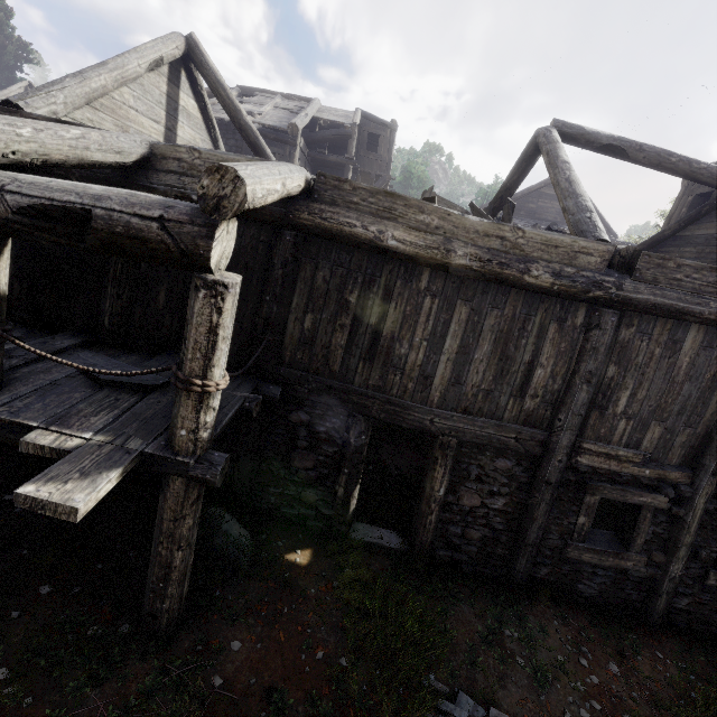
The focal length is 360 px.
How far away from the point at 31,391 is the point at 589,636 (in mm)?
8540

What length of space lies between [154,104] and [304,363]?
304 inches

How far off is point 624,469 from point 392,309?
4542mm

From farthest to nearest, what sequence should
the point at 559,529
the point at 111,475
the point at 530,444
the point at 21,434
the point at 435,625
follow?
1. the point at 559,529
2. the point at 530,444
3. the point at 435,625
4. the point at 21,434
5. the point at 111,475

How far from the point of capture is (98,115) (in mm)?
6984

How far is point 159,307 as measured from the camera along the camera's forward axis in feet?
18.1

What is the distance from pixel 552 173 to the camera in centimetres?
735

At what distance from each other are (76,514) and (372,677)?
12.7 ft

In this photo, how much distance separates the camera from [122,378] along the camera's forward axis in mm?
4449

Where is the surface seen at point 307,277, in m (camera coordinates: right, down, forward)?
(-0.75, -1.20, 5.29)

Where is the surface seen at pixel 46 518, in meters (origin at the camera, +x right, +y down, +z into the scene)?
(-4.42, 2.26, 5.07)

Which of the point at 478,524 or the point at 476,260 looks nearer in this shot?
the point at 476,260

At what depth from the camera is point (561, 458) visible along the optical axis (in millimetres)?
5605

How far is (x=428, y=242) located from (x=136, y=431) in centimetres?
428

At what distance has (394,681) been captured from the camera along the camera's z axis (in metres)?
4.19

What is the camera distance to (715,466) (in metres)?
5.57

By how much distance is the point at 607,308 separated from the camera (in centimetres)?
521

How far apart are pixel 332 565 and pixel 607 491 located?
459 centimetres

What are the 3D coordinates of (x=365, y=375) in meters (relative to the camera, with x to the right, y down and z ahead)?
(0.11, 0.27, 5.61)

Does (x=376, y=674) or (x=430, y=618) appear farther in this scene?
(x=430, y=618)

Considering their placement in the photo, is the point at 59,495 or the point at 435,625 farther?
the point at 435,625

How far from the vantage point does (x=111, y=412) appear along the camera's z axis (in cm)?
391

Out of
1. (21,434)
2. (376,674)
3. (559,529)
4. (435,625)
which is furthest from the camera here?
(559,529)
